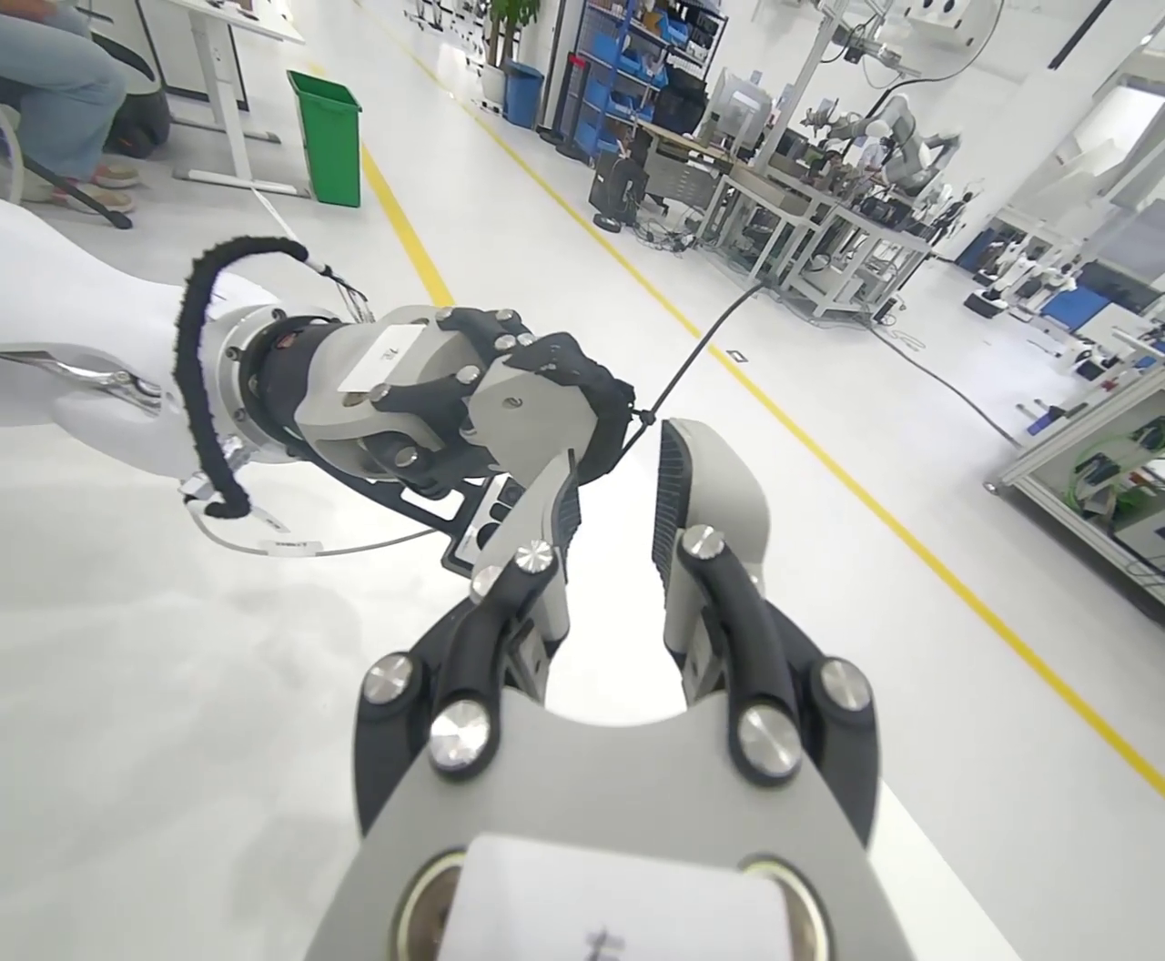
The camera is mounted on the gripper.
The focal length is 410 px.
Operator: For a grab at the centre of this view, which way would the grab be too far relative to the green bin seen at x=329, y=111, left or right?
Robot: right
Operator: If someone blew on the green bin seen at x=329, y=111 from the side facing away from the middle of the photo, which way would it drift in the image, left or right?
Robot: right
